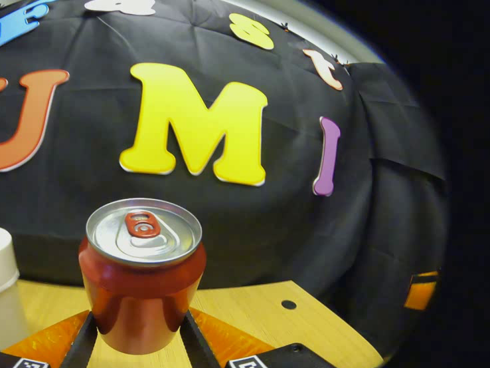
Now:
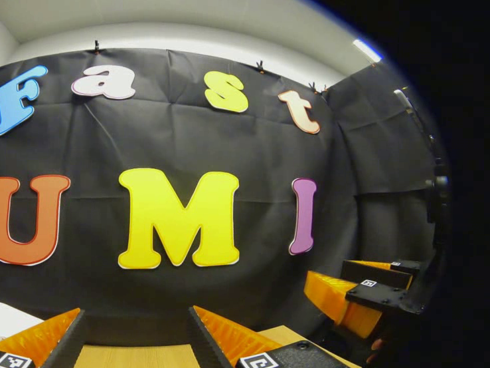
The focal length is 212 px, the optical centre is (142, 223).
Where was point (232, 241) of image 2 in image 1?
[259, 158]
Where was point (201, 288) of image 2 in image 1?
[219, 210]
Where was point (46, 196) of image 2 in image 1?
[37, 90]
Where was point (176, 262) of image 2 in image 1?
[193, 170]
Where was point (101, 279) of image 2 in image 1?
[94, 187]
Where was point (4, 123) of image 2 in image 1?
[2, 38]
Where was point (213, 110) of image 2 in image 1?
[238, 39]
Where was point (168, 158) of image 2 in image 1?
[190, 61]
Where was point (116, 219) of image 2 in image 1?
[123, 112]
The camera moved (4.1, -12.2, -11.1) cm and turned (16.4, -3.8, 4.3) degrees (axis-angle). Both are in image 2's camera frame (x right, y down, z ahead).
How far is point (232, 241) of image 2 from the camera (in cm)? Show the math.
In image 1: (259, 158)
Lens distortion: too large to triangulate
Depth by eye ≈ 56.2 cm
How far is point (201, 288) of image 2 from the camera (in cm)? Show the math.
In image 1: (219, 210)
Lens distortion: too large to triangulate
Depth by eye ≈ 56.5 cm
